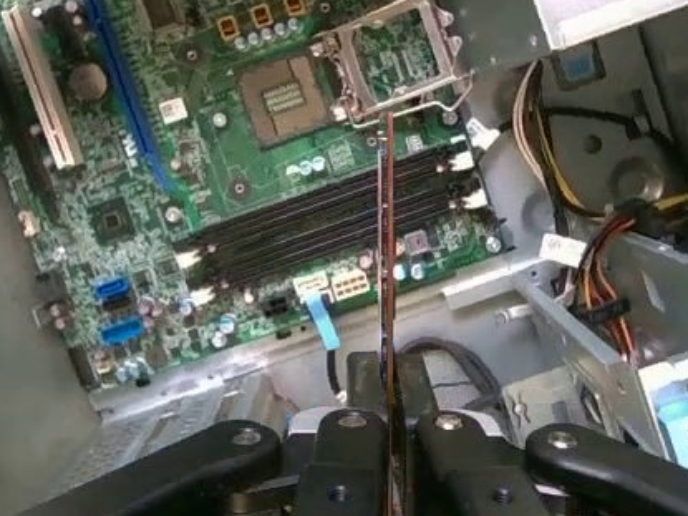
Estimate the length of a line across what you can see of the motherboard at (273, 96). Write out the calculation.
True size: about 25.1 cm
Opposite edges: (7, 185), (454, 37)
Apparent size = sqrt((454 - 7)^2 + (185 - 37)^2) = 471 px
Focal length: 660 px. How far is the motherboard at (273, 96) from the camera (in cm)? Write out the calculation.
Distance = focal length * true size / apparent size = 660 * 25.1 / 471 = 35.2 cm
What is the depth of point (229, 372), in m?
0.373
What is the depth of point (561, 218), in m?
0.350
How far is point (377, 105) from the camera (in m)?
0.341
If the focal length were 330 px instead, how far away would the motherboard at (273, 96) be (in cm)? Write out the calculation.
Distance = focal length * true size / apparent size = 330 * 25.1 / 471 = 17.6 cm
